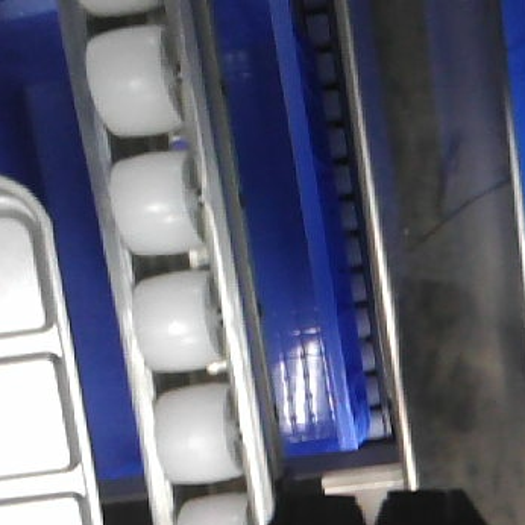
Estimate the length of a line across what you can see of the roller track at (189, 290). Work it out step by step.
Actual span ≈ 4.1 cm
Edge pixels: (114, 304), (241, 281)
Apparent span = sqrt((241 - 114)^2 + (304 - 281)^2) = 129 px
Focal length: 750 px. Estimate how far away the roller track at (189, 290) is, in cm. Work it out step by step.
Distance from the camera = focal length * actual span / apparent span = 750 * 4.1 / 129 = 23.8 cm
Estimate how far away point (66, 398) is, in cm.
22.6
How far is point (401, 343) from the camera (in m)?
0.201
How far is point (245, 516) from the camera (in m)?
0.227
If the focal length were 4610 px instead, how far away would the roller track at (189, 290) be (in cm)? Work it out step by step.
Distance from the camera = focal length * actual span / apparent span = 4610 * 4.1 / 129 = 146.5 cm
